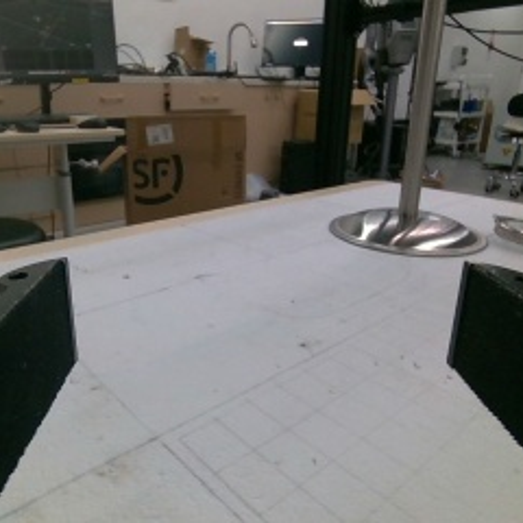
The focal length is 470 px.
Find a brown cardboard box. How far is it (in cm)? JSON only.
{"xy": [186, 157], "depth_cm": 196.1}
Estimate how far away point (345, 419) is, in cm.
20.3
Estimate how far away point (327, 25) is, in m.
1.41
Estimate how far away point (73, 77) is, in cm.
178.5
